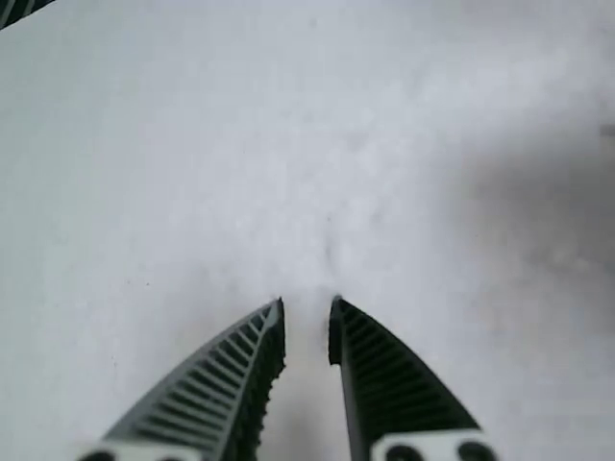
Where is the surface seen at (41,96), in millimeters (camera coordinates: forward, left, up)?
(343, 209, 106)

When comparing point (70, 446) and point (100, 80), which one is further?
point (100, 80)

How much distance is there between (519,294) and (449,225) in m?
0.03

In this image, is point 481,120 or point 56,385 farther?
point 56,385

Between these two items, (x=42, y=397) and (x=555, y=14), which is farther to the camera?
(x=42, y=397)

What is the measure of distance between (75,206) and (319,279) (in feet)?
0.57

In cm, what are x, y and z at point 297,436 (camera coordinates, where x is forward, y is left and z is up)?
(15.4, 0.3, -7.3)

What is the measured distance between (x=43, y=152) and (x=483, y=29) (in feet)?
0.95

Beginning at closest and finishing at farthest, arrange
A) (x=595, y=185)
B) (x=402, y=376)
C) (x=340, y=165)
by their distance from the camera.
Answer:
(x=402, y=376), (x=595, y=185), (x=340, y=165)

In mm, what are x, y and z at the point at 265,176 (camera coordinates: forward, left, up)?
(207, 20, 26)

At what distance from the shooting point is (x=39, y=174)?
11.67 inches

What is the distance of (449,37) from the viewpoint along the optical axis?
19.0cm

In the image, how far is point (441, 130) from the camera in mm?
175

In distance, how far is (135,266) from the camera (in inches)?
8.72

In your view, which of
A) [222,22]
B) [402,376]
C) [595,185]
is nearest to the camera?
[402,376]

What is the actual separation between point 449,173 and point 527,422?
0.288ft

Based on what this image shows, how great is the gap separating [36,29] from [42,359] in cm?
33.4

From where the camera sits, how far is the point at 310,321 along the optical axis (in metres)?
0.17

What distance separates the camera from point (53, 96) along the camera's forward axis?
1.096 feet

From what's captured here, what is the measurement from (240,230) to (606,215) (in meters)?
0.14

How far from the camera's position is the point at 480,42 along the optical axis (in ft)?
0.60

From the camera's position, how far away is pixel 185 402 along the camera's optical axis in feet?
0.30

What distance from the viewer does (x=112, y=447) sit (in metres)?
0.08
